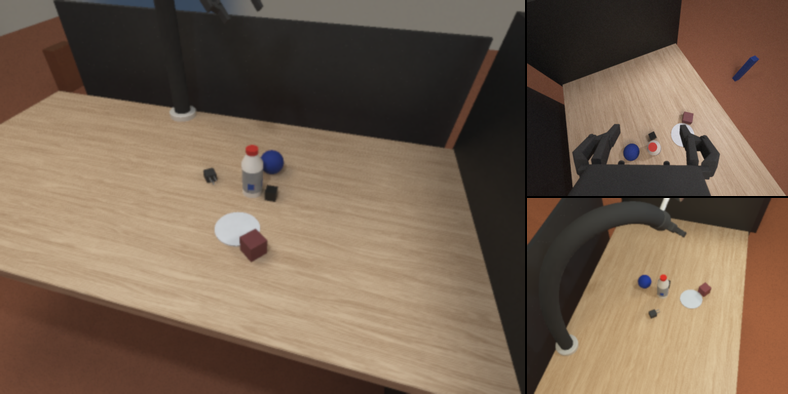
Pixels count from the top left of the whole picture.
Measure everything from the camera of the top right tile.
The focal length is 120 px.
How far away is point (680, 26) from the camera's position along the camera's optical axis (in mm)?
2126

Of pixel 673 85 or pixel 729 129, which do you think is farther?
pixel 673 85

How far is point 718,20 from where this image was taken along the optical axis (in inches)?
84.36

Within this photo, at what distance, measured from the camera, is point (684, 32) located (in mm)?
2053

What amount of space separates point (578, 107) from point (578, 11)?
0.44m

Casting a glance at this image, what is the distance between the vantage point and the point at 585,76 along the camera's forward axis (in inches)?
28.64

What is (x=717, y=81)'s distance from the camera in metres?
1.62

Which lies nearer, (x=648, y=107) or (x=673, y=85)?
(x=648, y=107)

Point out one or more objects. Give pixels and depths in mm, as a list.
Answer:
- ball (631, 152): 473 mm
- coaster (676, 134): 552 mm
- cube (652, 135): 531 mm
- bottle (654, 147): 412 mm
- block (687, 117): 542 mm

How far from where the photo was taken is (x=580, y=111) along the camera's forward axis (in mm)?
633

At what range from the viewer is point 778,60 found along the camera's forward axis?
1.70 m

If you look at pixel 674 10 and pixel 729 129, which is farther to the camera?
pixel 674 10

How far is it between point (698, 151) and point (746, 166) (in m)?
0.19

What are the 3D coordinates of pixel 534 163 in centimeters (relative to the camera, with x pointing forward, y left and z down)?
(52.9, 53.9, 28.7)

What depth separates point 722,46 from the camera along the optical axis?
6.144ft

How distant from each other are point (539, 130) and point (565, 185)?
318 millimetres

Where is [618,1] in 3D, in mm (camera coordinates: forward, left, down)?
(485, 156, -386)

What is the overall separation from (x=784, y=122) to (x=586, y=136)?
1.92 meters
